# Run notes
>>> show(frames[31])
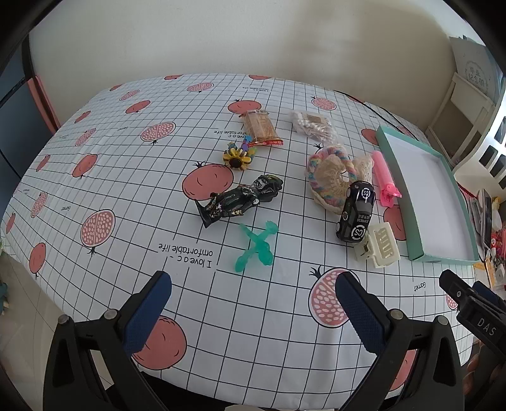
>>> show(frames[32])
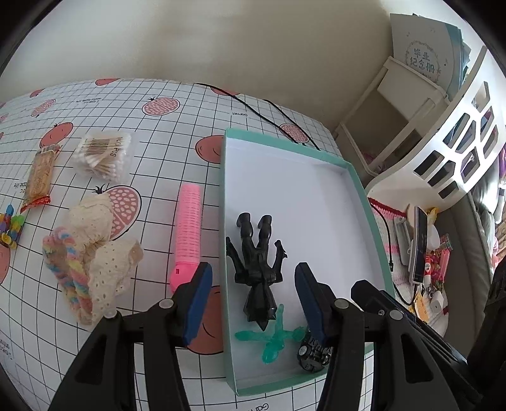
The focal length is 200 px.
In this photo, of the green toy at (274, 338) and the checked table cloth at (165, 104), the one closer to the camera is the green toy.
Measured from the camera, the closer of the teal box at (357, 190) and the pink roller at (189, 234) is the pink roller.
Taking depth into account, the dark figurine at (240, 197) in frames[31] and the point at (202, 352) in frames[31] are 17 cm apart.
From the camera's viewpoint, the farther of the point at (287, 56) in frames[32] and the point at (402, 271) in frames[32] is the point at (287, 56) in frames[32].
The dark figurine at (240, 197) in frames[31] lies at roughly 21 cm from the camera.
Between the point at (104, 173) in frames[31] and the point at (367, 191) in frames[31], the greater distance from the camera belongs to the point at (104, 173) in frames[31].
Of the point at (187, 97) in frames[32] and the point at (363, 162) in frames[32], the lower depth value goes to the point at (187, 97) in frames[32].
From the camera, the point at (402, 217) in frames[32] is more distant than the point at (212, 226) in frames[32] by 14 cm.
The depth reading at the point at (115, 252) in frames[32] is 10 cm.
